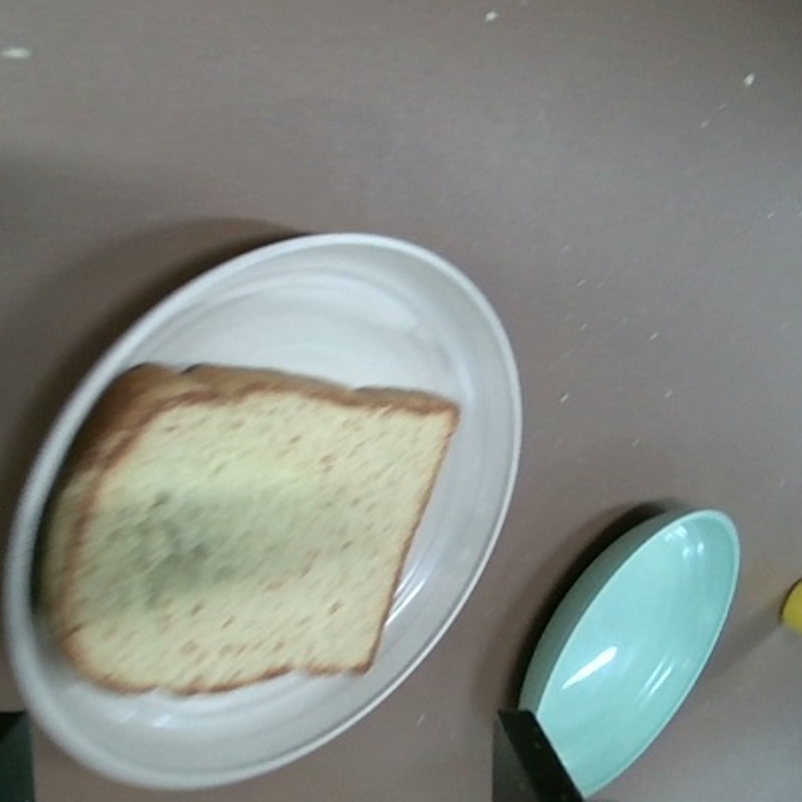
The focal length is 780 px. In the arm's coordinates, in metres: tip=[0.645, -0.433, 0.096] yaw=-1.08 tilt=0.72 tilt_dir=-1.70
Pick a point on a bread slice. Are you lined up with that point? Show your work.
Bread slice: pixel (238, 508)
Where the gripper would land if it went straight down: (100, 532)
Gap right in the image ≈ 0.048 m
Gap up in the image ≈ -0.012 m, after correcting for the viewing angle (in raw pixels, the point is above the landing spot)
Image right, in the arm's axes = (cos(yaw), sin(yaw)) = (cos(-1.08), sin(-1.08)) = (0.471, -0.882)
Image up, in the arm's axes = (-sin(yaw), cos(yaw)) = (0.882, 0.471)
Move = gap right × image right + gap up × image up = 0.048 × (0.471, -0.882) + (-0.012) × (0.882, 0.471) = (0.012, -0.048) m
Goal = tip + move = (0.645, -0.433) + (0.012, -0.048) = (0.657, -0.481) m
Distance to move = √(0.012² + (-0.048)²) = 0.049 m
Lined up (within 0.02 m)? 0.049 ≥ 0.02, so no
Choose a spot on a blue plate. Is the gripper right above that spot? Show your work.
Blue plate: pixel (623, 649)
Where the gripper would land if it went straight down: (100, 532)
Gap right in the image ≈ 0.324 m
Gap up in the image ≈ -0.234 m
Image right, in the arm's axes = (cos(yaw), sin(yaw)) = (cos(-1.08), sin(-1.08)) = (0.471, -0.882)
Image up, in the arm's axes = (-sin(yaw), cos(yaw)) = (0.882, 0.471)
Move = gap right × image right + gap up × image up = 0.324 × (0.471, -0.882) + (-0.234) × (0.882, 0.471) = (-0.054, -0.396) m
Goal = tip + move = (0.645, -0.433) + (-0.054, -0.396) = (0.591, -0.829) m
Distance to move = √((-0.054)² + (-0.396)²) = 0.400 m
Lined up (within 0.02 m)? 0.400 ≥ 0.02, so no
